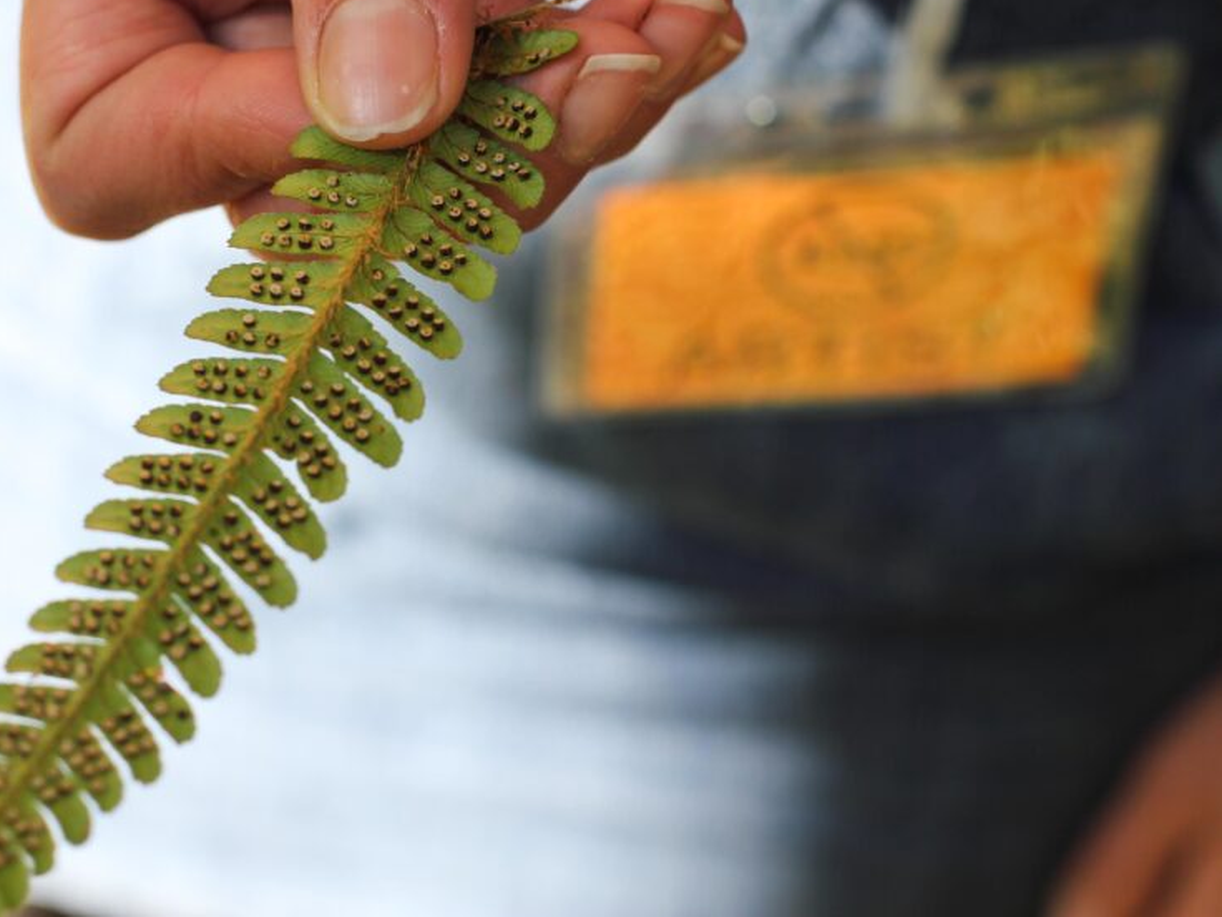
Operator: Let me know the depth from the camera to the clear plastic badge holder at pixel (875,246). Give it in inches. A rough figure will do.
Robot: 14 in or so.
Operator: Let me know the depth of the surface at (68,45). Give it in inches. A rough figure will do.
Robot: 9 in or so.
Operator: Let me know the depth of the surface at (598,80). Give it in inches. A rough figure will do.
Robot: 8 in or so.
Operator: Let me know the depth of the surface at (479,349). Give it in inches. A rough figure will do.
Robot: 15 in or so.
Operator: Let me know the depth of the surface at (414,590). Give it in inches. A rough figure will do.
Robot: 17 in or so.
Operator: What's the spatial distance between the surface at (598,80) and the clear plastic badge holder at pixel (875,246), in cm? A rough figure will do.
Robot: Somewhere around 16 cm.
